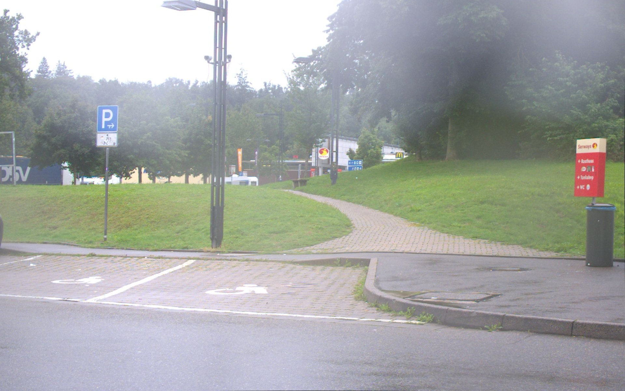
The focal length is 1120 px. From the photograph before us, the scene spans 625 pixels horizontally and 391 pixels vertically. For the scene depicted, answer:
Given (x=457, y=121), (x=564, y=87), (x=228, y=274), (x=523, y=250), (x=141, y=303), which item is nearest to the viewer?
(x=141, y=303)

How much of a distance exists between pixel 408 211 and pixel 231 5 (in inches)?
393

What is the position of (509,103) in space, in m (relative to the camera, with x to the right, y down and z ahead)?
(8.78, -3.84, 49.14)

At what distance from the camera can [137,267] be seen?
783 inches

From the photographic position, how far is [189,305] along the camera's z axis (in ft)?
47.0

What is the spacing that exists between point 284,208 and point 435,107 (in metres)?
19.2

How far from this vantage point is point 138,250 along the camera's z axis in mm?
23514

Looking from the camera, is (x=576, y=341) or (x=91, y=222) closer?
(x=576, y=341)

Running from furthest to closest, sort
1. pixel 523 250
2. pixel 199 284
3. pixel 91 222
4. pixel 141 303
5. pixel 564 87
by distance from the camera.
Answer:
1. pixel 564 87
2. pixel 91 222
3. pixel 523 250
4. pixel 199 284
5. pixel 141 303

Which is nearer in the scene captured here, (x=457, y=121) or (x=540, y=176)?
(x=540, y=176)

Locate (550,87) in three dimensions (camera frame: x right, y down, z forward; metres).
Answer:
(9.34, -4.02, 43.48)

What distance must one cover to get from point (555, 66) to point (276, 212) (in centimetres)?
1881

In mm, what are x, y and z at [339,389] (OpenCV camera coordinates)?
(213, 1442, 8180)

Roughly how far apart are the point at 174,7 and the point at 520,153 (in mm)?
29948

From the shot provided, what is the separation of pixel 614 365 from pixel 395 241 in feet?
45.2

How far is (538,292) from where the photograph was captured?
13.9m

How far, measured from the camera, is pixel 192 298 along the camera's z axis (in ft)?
48.8

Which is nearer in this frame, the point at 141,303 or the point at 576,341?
the point at 576,341

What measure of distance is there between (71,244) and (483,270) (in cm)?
1125

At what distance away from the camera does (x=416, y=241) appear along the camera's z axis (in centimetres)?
2274

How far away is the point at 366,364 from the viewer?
9.32 m

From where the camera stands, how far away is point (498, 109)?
1778 inches

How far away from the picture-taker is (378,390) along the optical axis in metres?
8.16
